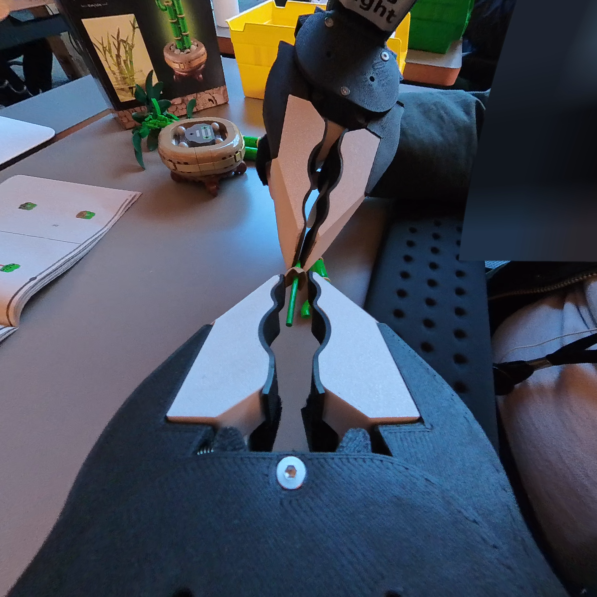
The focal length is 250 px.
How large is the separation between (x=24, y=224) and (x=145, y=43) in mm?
304

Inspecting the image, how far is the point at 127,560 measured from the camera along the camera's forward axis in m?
0.04

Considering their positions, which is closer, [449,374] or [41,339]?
[449,374]

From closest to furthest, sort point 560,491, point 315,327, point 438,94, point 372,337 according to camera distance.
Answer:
point 372,337 → point 315,327 → point 560,491 → point 438,94

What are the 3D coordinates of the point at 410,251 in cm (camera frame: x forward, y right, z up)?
(24.1, 10.8, 4.5)

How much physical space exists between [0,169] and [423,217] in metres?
0.55

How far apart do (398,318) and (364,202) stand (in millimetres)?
181

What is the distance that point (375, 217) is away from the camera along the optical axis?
30.0 centimetres

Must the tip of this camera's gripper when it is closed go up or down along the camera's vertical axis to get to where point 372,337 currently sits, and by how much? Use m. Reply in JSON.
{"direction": "down", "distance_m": 0.028}

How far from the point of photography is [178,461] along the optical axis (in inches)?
2.20

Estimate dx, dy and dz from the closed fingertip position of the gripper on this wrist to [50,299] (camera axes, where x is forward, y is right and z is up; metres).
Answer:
(0.072, -0.222, -0.015)

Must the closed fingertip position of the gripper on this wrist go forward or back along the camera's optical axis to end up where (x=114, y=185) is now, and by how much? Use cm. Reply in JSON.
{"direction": "forward", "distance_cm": 17.1}

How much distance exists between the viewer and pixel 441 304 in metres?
0.21

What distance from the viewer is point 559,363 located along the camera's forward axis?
20.3 cm

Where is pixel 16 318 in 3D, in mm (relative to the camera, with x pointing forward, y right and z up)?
(207, -232, -17)

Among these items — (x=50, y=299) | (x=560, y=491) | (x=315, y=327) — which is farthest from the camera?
(x=50, y=299)

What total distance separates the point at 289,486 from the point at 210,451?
2.2 cm

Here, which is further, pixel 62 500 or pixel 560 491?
pixel 560 491

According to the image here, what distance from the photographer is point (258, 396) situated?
7.0 centimetres

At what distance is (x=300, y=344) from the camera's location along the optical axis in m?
0.21

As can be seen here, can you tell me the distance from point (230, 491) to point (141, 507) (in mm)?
16

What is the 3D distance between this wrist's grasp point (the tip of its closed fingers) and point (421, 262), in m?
0.14

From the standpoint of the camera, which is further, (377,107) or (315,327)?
(377,107)

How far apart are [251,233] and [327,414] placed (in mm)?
241

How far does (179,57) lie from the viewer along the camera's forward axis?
1.270ft

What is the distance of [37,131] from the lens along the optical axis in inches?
15.22

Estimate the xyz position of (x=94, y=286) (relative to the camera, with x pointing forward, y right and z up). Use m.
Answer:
(0.235, -0.191, 0.011)
